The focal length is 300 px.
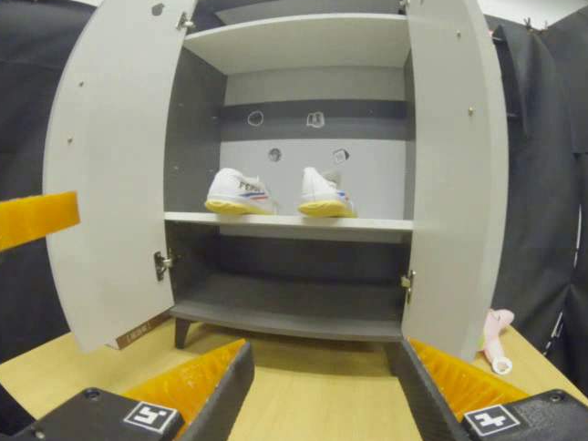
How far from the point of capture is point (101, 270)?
379mm

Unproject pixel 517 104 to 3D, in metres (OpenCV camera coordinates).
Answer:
(0.801, -0.508, 0.758)

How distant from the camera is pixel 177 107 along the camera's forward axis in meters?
0.550

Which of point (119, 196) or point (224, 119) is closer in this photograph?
point (119, 196)

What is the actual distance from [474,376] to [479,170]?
175 millimetres

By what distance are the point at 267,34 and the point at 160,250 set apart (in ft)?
1.824

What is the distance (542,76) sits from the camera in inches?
27.66

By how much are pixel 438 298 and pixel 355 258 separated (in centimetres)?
44.7

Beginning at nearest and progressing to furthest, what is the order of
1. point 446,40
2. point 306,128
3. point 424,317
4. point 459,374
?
point 459,374 → point 446,40 → point 424,317 → point 306,128

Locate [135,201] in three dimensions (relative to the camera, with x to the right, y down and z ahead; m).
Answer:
(-0.279, -0.040, 0.458)

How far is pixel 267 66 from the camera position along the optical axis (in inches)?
27.05

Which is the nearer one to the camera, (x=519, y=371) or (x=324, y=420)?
(x=324, y=420)

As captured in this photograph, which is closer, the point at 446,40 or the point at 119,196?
the point at 446,40

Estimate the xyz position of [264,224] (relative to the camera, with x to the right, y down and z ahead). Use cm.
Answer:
(-4.9, 0.8, 48.4)

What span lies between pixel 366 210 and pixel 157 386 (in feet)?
2.153

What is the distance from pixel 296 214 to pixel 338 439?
575 millimetres

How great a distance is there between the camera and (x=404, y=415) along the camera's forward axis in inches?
13.65

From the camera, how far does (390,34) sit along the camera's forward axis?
472mm

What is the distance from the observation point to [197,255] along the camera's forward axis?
2.203 ft

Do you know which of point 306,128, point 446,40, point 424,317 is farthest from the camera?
point 306,128

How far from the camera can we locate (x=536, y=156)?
756 millimetres

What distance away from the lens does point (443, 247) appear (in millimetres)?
274

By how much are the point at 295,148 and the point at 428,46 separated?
0.462 meters
